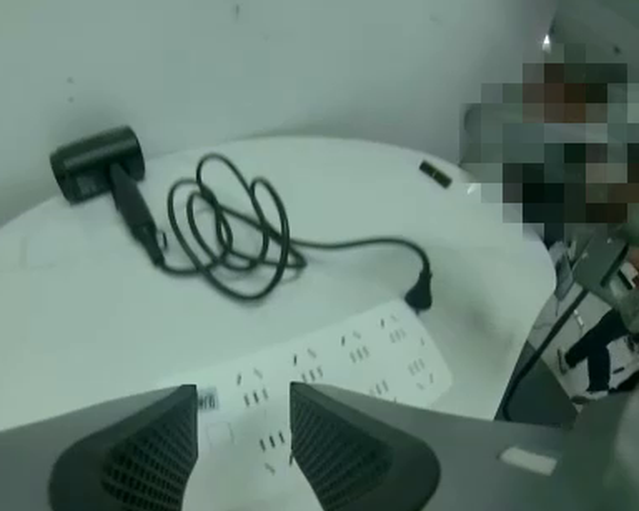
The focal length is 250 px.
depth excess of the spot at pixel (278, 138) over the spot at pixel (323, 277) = 208 mm.
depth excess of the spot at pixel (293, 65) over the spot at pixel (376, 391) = 214 mm.
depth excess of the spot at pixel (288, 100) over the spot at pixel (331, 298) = 194 mm.
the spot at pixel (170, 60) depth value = 264 mm.
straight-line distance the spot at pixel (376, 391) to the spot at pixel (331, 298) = 99 mm.
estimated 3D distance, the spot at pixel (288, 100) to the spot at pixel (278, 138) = 79 mm.
